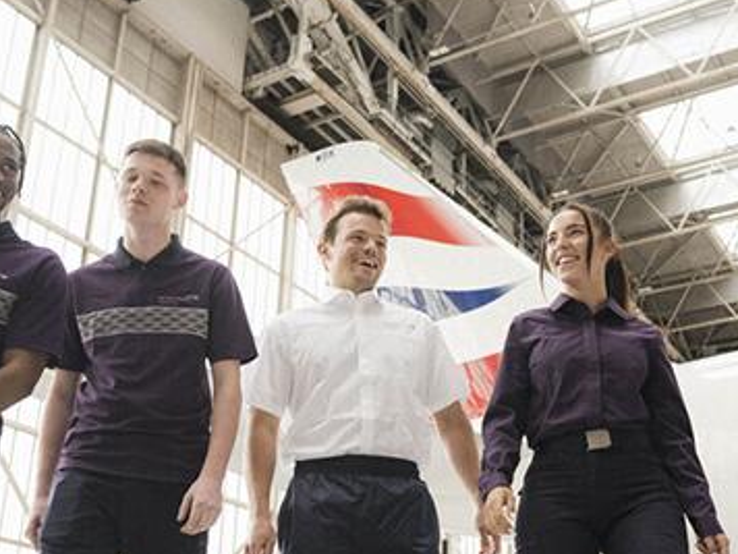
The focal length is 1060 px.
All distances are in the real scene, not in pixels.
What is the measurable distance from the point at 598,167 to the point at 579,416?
19800mm

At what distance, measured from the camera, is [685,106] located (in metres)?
20.4

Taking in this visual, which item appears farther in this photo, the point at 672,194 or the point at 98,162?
the point at 672,194

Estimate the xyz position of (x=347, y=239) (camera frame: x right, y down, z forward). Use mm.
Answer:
(-75, -123, 3763)

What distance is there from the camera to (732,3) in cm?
1778

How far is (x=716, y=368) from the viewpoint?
9.48 metres

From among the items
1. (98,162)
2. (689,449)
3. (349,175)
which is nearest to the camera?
(689,449)

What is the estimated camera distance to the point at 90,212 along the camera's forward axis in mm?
16214

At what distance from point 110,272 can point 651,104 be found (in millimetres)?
17607

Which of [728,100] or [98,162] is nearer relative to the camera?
[98,162]

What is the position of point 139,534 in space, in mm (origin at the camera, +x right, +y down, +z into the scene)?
(-663, 747, 3024)

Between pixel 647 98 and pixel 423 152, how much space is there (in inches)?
164

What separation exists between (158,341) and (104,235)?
13.4m

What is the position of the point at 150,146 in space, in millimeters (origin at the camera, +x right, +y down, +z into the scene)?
(-723, -423, 3597)

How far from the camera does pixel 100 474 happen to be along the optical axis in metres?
3.05

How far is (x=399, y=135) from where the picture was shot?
1930 centimetres

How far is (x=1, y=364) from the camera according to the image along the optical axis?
2.95 meters

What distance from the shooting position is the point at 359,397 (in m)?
3.38

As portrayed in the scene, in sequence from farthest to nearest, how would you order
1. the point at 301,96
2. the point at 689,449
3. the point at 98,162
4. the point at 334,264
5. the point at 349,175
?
the point at 301,96 > the point at 98,162 > the point at 349,175 > the point at 334,264 > the point at 689,449

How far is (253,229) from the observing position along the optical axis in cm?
1947

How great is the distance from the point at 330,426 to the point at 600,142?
19616 mm

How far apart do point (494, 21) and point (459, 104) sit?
2.31 metres
